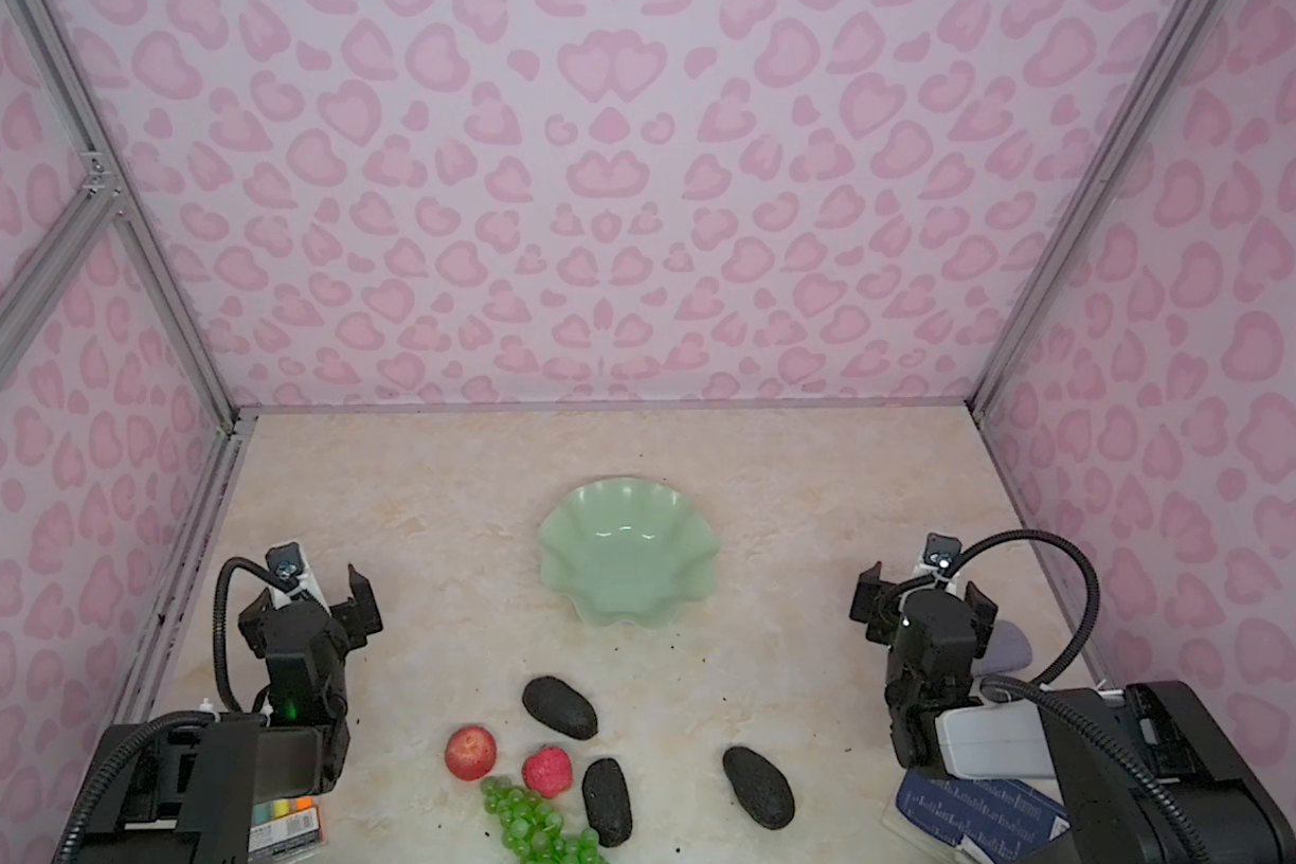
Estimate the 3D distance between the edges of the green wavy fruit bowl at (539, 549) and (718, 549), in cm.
22.9
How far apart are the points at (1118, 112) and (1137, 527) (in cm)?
48.7
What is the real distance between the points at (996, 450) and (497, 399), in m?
0.786
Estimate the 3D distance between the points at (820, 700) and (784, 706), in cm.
4.3
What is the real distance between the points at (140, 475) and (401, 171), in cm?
53.2
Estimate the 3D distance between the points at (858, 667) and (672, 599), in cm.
23.3
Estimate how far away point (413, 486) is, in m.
1.147
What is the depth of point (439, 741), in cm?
89.9
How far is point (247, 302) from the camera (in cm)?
112.4
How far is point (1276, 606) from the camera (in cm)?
77.6
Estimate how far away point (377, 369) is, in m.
1.216
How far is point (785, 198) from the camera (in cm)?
100.8
